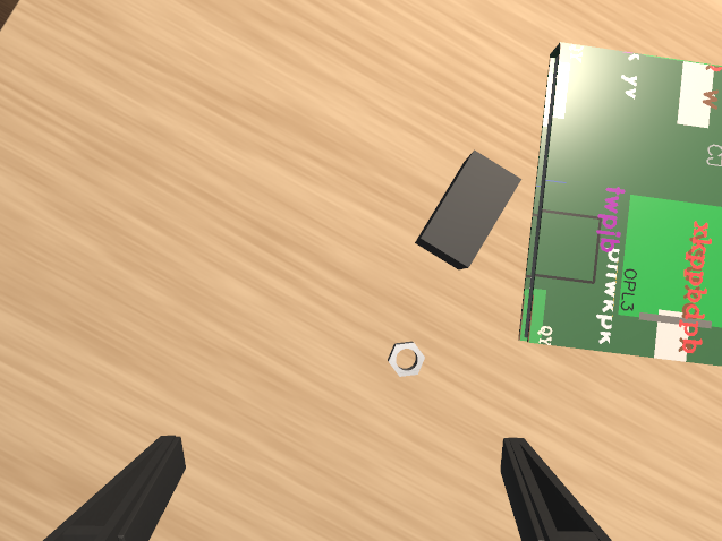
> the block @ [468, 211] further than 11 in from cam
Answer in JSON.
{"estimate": false}
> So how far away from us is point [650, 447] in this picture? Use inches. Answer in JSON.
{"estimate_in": 8.4}
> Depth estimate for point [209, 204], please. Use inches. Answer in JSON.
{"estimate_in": 8.4}
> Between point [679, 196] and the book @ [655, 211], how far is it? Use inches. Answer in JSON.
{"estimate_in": 0.5}
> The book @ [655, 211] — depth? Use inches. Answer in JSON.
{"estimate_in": 8.2}
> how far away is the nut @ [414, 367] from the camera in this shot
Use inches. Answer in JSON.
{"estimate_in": 8.2}
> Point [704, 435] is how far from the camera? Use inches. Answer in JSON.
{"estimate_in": 8.5}
